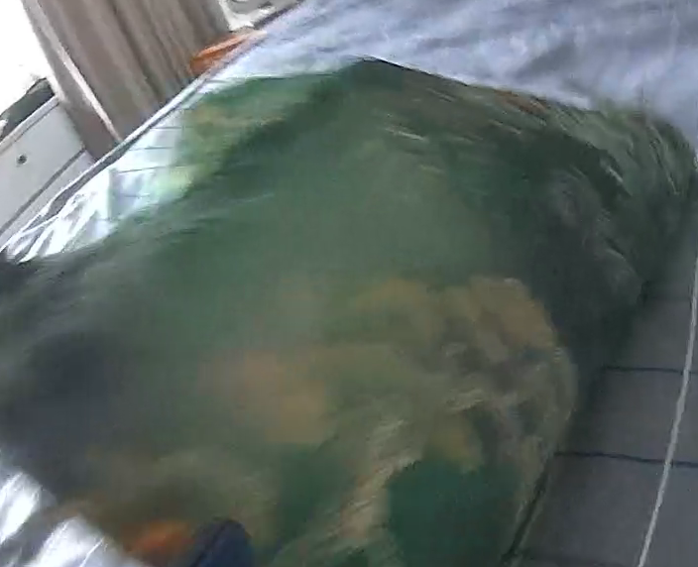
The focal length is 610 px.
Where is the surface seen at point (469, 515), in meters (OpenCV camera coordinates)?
(0.033, 0.066, 0.163)

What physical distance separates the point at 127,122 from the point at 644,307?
2.06 meters

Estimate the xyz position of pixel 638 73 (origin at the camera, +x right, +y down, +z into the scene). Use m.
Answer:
(0.244, -0.193, 0.475)

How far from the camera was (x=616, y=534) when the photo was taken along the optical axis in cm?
18.1

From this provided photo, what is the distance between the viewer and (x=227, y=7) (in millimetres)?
1916

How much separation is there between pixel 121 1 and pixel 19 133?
566 mm

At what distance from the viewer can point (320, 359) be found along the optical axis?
16.5cm

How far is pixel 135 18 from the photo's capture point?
1.98 meters

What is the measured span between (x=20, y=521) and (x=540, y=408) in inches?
13.89

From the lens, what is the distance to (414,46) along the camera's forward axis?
73.7 cm

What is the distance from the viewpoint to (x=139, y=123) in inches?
79.31

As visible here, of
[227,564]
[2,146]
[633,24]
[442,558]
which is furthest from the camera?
[2,146]

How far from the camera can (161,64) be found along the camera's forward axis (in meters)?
2.09

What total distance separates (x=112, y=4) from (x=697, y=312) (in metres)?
2.20

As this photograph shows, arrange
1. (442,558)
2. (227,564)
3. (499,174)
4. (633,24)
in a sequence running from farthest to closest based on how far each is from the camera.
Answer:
(633,24), (499,174), (442,558), (227,564)

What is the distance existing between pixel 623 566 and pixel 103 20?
2.22 m

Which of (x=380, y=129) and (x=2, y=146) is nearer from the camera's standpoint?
(x=380, y=129)

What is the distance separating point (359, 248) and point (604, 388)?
0.12 meters

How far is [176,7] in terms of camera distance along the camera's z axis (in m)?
2.10

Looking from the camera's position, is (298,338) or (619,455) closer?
(298,338)

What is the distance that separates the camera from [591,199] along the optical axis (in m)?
0.22

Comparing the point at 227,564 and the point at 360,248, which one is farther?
the point at 360,248

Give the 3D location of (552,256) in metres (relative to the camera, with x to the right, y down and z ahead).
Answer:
(0.068, -0.010, 0.198)
